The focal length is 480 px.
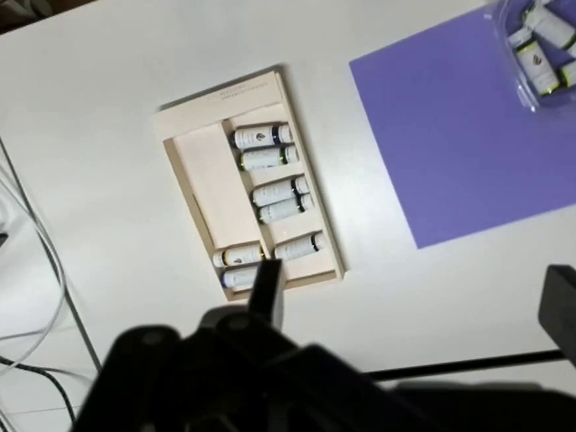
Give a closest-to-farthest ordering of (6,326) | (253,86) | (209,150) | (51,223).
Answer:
(253,86) < (209,150) < (51,223) < (6,326)

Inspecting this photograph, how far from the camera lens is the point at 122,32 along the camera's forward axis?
65.0cm

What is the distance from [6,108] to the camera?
0.728 metres

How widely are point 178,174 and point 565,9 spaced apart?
50.5cm

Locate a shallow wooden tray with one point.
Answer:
(210,176)

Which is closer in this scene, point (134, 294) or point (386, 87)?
point (386, 87)

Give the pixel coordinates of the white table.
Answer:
(349, 151)

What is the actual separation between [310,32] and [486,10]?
20.5cm

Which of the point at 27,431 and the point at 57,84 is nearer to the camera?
the point at 57,84

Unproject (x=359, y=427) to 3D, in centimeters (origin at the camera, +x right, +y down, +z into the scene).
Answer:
(1.1, 3.3, 7.5)

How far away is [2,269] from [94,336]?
0.602ft

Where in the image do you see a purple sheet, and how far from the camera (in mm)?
(493, 137), 571 mm

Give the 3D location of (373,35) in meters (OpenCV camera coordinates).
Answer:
(0.103, -0.216, 0.575)

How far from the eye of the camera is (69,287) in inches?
31.47

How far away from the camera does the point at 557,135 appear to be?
55.2cm

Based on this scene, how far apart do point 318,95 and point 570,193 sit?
1.097 ft

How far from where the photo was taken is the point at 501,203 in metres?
0.593

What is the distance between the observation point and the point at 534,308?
626 mm

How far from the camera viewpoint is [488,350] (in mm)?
660

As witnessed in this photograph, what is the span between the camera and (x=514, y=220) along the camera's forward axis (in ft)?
1.953
